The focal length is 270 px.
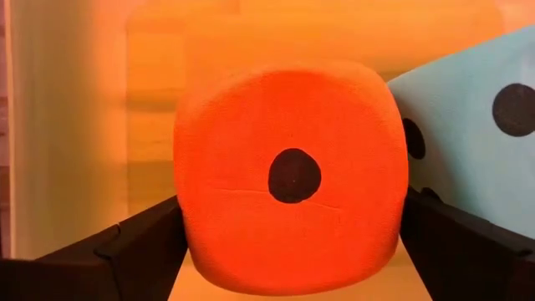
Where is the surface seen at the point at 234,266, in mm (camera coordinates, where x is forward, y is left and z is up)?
(86, 11, -36)

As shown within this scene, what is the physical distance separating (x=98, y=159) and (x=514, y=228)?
0.20 meters

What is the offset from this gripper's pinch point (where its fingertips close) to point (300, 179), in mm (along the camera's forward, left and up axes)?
(-25, 1, 11)

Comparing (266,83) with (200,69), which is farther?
(200,69)

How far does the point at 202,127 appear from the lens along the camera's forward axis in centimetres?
8.2

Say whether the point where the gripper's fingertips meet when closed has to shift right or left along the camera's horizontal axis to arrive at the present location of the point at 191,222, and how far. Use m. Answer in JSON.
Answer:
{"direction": "left", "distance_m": 0.035}

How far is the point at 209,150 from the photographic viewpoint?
83 mm

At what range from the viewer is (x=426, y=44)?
0.535ft

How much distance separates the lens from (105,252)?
0.197 ft

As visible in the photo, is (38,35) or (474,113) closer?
(474,113)

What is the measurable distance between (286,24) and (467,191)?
13.1 centimetres

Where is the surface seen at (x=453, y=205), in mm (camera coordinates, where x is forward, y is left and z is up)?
(90, -62, -18)

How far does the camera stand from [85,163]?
16.7 cm

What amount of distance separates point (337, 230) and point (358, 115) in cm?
3.7

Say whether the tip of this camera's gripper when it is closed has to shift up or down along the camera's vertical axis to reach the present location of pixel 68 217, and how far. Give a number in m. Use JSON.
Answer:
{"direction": "down", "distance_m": 0.022}

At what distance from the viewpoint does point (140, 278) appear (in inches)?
2.77

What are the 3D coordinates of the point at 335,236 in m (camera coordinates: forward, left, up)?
(0.086, -0.021, -0.026)

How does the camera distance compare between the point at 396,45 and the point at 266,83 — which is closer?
the point at 266,83

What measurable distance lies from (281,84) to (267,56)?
3.60 inches

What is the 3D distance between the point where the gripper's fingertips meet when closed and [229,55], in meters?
0.10

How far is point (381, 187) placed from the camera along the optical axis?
85 mm

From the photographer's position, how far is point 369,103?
83mm

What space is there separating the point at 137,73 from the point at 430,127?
0.526 ft

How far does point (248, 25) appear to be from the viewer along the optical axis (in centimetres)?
16.4

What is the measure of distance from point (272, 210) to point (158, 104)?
4.61 inches
